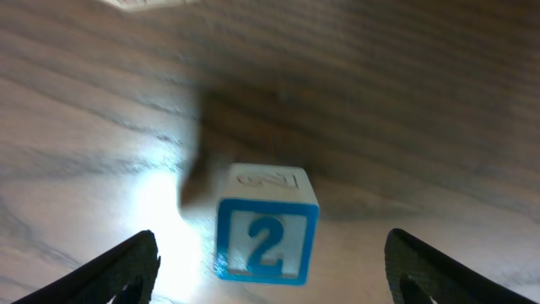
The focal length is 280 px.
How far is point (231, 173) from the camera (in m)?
0.098
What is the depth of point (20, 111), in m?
0.101
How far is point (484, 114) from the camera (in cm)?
10.3
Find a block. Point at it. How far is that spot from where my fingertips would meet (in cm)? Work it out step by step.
Where the fingertips would meet: at (266, 251), depth ≈ 9.5 cm
Block: at (268, 205), depth ≈ 8.1 cm
Forward = object depth - fingertip depth = 8.1 - 9.5 = -1.4 cm
Right of the fingertips ≈ 0.1 cm
Down from the fingertips ≈ -1.9 cm
Distance = √(forward² + right² + down²) = √((-1.4)² + 0.1² + (-1.9)²) = 2.4 cm
